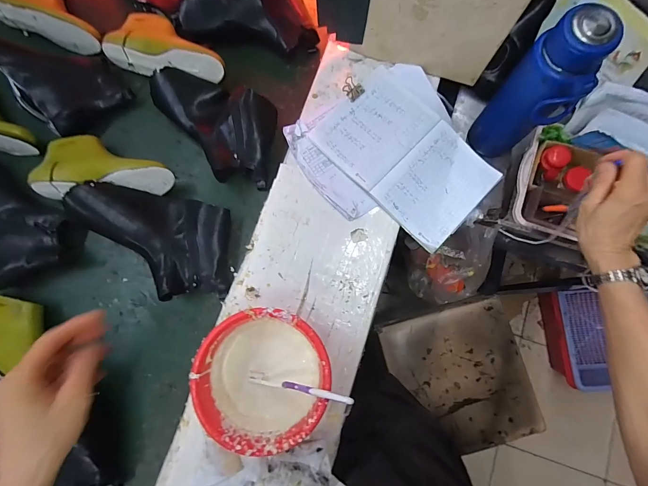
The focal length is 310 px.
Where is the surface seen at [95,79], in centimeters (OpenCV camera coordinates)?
(-44.2, -31.5, 60.3)

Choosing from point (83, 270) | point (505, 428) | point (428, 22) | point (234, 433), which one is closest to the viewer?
point (234, 433)

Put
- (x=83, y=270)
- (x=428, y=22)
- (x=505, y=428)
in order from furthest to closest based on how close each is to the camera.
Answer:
1. (x=505, y=428)
2. (x=83, y=270)
3. (x=428, y=22)

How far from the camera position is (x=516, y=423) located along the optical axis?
63.7cm

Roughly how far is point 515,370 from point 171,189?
0.793m

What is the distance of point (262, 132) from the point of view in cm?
58.0

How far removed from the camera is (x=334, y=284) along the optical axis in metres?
0.534

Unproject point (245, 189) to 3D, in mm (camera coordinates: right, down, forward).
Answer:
(-150, -102, 592)

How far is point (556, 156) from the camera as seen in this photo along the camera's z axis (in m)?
0.584

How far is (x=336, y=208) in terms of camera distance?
55.3 centimetres

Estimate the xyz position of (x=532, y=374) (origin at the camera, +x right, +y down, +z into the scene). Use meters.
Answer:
(0.817, 0.518, 1.210)

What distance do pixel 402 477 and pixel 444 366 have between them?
0.988 ft

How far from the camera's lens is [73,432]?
0.920 feet

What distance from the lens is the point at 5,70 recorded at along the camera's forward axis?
570 mm

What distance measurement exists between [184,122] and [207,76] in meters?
0.101

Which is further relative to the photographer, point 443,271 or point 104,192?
point 443,271

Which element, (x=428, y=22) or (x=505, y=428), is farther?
(x=505, y=428)

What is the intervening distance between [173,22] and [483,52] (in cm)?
60.0

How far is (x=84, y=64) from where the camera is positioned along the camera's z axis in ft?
2.005

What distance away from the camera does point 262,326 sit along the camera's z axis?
0.526m

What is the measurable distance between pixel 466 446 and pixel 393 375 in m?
0.194

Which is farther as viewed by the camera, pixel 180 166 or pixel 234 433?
pixel 180 166

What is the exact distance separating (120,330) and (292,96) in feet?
1.820
